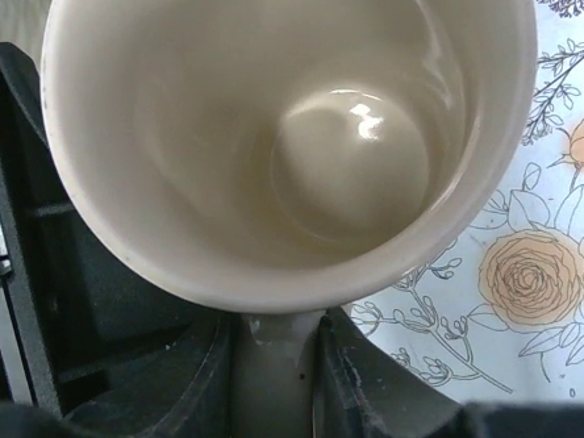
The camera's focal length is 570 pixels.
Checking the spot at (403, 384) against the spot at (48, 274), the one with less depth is the spot at (403, 384).
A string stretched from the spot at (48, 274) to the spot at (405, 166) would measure nine centimetres.
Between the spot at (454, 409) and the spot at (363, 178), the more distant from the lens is the spot at (363, 178).
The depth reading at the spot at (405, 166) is fifteen centimetres.
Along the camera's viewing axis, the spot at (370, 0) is thirteen centimetres out.
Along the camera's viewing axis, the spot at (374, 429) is six centimetres out.
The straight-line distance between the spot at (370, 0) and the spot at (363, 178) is four centimetres.
